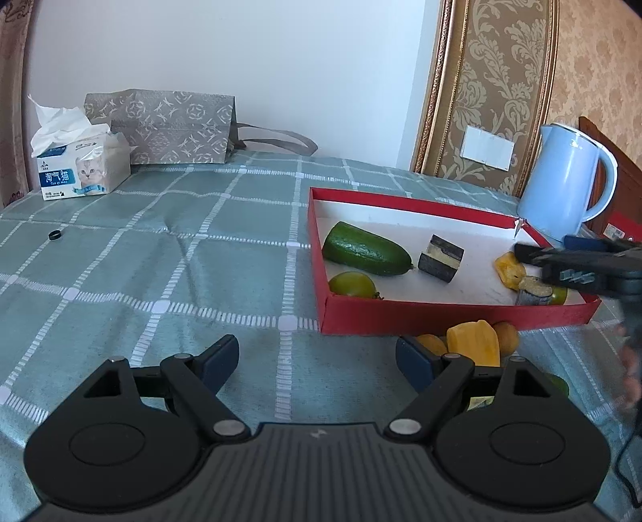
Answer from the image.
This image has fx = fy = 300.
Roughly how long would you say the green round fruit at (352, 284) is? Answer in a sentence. The estimate for the length of the green round fruit at (352, 284) is 3.0 cm.
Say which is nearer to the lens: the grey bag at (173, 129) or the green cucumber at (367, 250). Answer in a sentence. Between the grey bag at (173, 129) and the green cucumber at (367, 250), the lens is nearest to the green cucumber.
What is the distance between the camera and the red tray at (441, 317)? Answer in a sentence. The red tray at (441, 317) sits 19.1 cm from the camera.
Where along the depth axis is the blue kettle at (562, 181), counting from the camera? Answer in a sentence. The blue kettle at (562, 181) sits 42.9 cm from the camera.
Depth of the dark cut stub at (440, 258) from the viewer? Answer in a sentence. The dark cut stub at (440, 258) lies at roughly 24.7 cm from the camera.
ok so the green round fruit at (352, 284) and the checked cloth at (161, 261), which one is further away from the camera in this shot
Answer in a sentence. Of the green round fruit at (352, 284) and the checked cloth at (161, 261), the more remote from the camera is the checked cloth.
